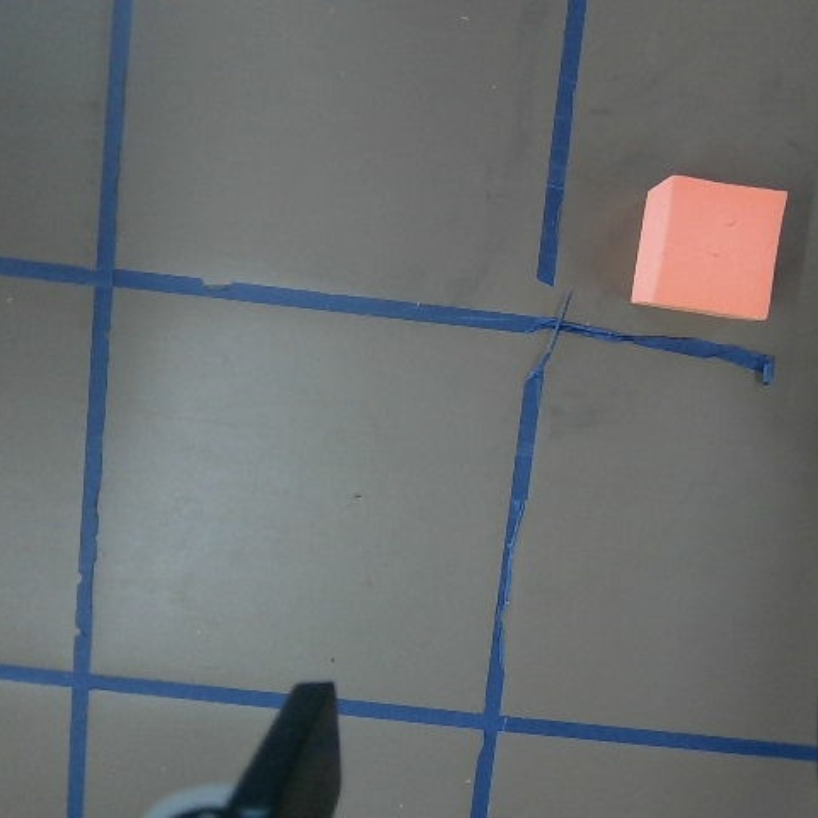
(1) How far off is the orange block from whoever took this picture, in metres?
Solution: around 0.386 m
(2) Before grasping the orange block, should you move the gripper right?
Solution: yep
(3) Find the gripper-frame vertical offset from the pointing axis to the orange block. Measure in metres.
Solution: up: 0.120 m
